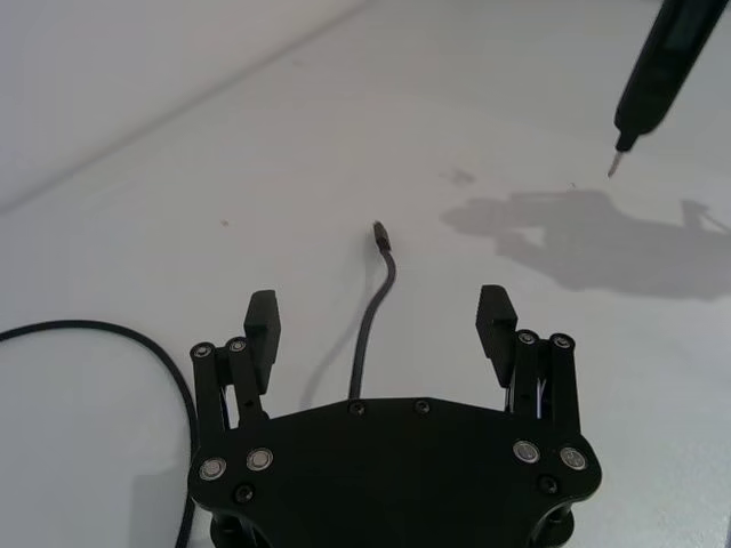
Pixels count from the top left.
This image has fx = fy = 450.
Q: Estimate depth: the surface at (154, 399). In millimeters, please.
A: 279 mm.
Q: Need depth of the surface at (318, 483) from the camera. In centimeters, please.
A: 9.5 cm.
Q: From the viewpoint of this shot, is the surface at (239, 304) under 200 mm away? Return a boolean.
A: False
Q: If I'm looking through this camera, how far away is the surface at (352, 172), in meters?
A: 0.446 m.
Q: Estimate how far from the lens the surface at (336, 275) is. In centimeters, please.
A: 34.2 cm.
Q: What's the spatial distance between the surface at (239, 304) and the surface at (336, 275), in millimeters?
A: 74 mm.
